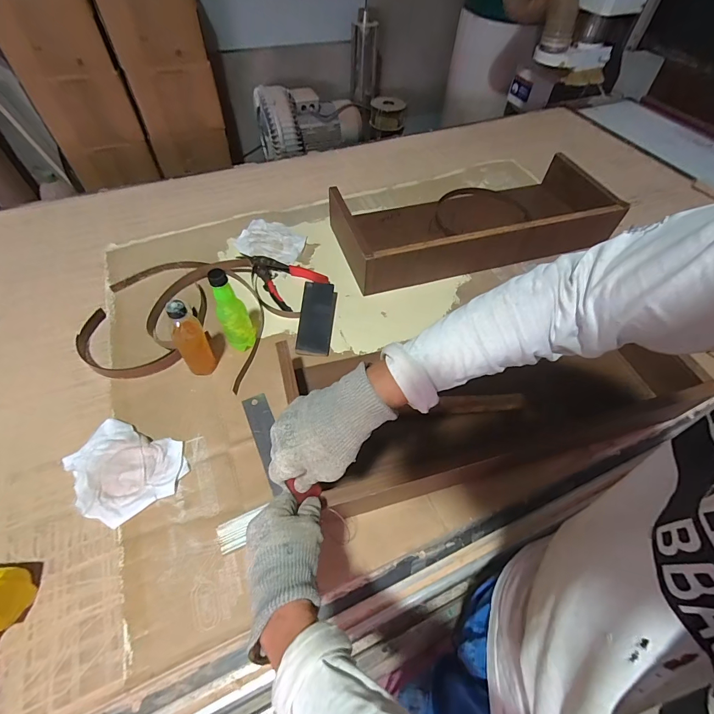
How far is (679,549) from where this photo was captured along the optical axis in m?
0.205

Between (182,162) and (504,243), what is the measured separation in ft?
5.144

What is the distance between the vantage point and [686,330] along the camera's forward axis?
273 mm

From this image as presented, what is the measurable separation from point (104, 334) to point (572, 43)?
173.5 centimetres

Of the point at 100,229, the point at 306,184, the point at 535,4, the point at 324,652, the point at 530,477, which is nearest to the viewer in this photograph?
the point at 324,652

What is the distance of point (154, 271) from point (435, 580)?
87.3 centimetres

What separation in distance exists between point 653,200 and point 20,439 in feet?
5.532

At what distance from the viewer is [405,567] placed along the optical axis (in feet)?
1.852

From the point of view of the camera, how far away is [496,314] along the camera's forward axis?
349 millimetres

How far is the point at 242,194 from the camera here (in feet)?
3.582

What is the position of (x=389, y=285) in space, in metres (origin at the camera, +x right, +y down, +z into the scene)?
(0.076, -0.169, 0.865)

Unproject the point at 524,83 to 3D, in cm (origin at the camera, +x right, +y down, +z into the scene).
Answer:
(77.3, -126.1, 168.6)

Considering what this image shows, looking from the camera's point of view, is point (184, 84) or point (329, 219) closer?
point (329, 219)

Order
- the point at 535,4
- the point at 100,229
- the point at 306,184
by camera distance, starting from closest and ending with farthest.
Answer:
the point at 100,229, the point at 306,184, the point at 535,4

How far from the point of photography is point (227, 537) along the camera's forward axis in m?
0.555

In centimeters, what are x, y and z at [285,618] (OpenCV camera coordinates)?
(-6.1, 22.2, 31.1)

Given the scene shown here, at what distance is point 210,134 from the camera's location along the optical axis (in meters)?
1.706

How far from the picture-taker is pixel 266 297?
32.76 inches

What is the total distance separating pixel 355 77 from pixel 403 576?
2.347 meters

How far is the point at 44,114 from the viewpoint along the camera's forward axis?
1428mm

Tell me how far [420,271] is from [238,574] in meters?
0.700

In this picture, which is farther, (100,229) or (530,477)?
(100,229)

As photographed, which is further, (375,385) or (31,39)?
(31,39)
